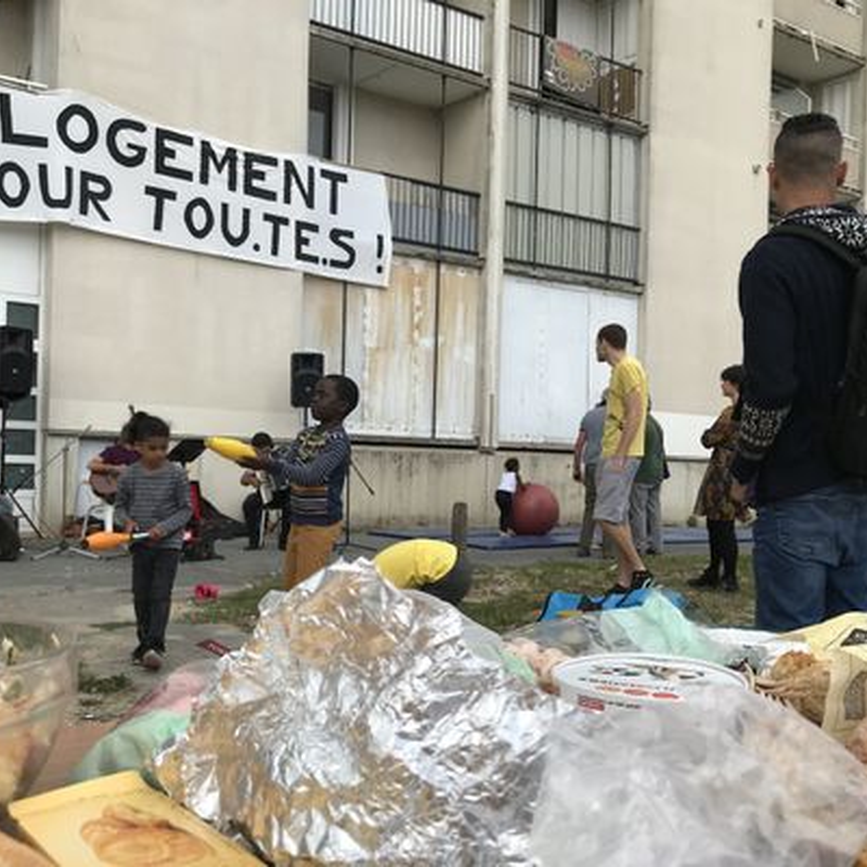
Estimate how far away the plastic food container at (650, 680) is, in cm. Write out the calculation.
Edges: (552, 684), (743, 674)
Actual size ~ 29.3 cm
Size in the image = sqrt((743 - 552)**2 + (684 - 674)**2) = 191 px
Focal length ~ 970 px
Distance = focal length * actual size / size in the image = 970 * 29.3 / 191 = 148.8 cm
